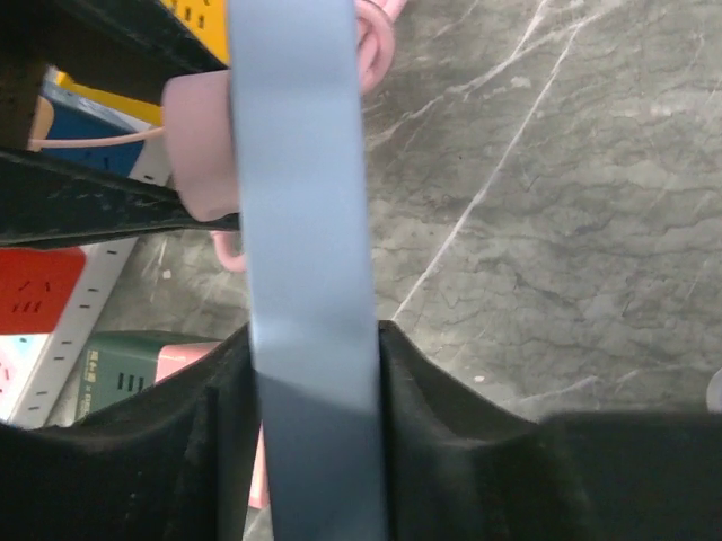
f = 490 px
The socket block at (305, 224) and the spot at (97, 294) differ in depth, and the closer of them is the socket block at (305, 224).
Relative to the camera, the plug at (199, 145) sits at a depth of 10.7 cm.
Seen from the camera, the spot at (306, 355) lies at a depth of 10.3 cm.
